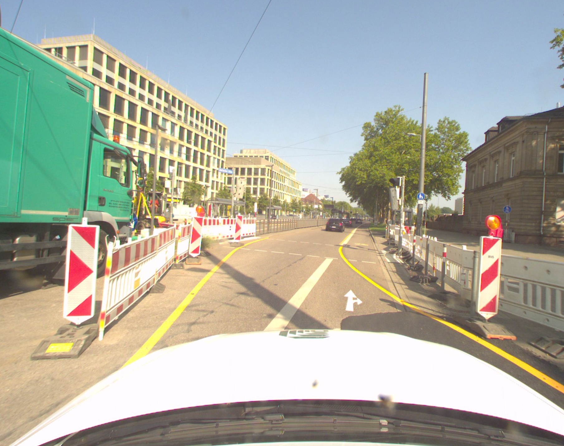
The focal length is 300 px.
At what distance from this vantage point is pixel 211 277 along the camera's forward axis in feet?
20.8

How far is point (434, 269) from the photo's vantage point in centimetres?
780

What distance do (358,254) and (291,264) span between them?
4180 mm

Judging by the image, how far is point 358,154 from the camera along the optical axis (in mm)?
42951

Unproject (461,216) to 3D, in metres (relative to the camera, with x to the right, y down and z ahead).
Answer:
(24.44, -0.83, 39.62)

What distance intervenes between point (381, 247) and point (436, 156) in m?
30.4

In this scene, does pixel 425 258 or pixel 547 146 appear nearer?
pixel 425 258

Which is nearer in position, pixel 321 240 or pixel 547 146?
pixel 321 240

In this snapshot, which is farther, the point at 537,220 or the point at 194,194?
the point at 194,194

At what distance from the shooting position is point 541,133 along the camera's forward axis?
22081mm

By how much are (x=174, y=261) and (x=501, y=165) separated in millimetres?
31178

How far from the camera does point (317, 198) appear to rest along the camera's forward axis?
37532 mm

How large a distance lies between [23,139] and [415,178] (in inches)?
1578

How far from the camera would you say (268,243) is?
43.1 feet

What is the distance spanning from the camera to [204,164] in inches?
2892

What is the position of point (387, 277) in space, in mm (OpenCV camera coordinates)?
(2588, 1309, 7282)

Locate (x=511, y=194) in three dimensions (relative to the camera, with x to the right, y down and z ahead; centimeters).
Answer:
(2025, -243, 2539)

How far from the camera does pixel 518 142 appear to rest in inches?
945

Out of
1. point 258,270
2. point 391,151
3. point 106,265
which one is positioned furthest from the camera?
point 391,151

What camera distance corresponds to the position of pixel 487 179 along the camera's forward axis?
1207 inches

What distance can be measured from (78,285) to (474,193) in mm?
39611

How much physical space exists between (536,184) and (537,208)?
1774mm

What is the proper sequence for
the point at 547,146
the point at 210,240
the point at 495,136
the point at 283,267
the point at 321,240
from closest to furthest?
1. the point at 283,267
2. the point at 210,240
3. the point at 321,240
4. the point at 547,146
5. the point at 495,136
